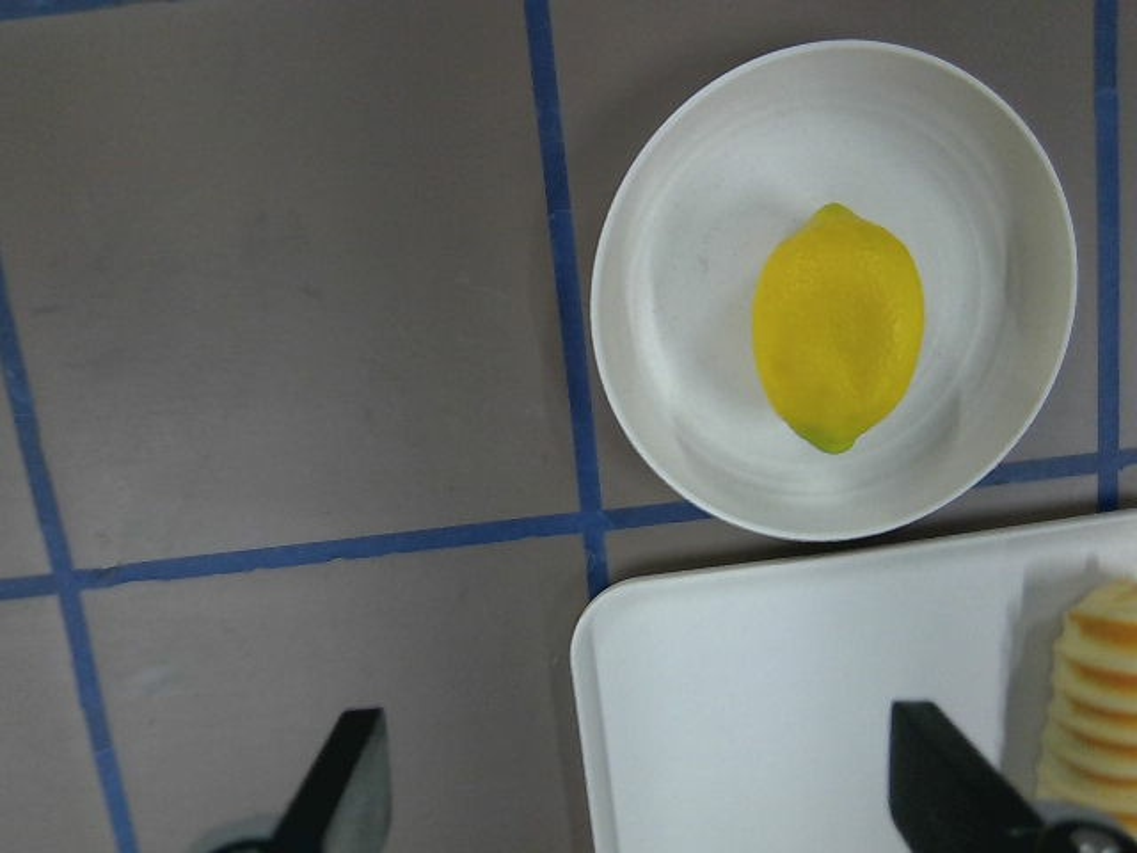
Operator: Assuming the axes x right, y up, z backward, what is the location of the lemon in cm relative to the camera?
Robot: [9.6, 4.4, -29.7]
